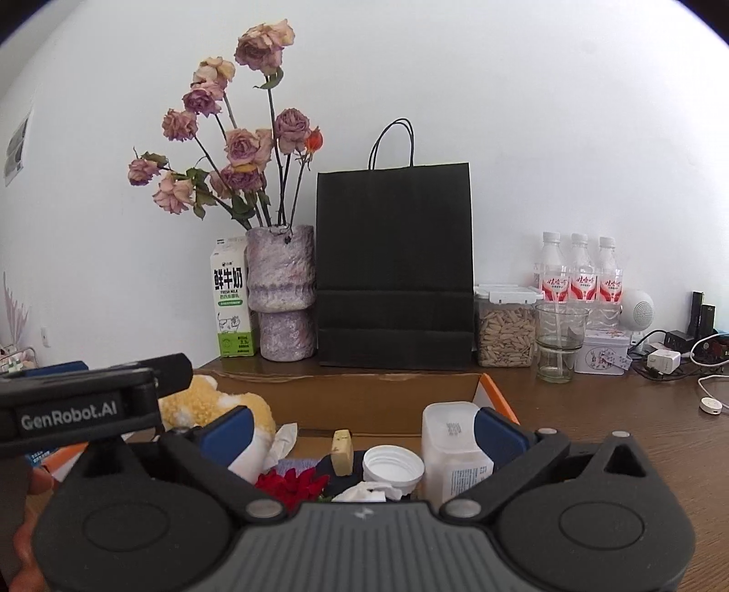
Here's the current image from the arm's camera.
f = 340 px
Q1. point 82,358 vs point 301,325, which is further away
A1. point 82,358

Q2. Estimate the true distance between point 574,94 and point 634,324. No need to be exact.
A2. approx. 471 mm

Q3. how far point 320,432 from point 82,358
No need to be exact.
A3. approx. 1141 mm

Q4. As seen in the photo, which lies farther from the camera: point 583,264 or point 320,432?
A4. point 583,264

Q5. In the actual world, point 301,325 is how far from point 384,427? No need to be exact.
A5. approx. 311 mm

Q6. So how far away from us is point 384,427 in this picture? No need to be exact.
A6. approx. 336 mm

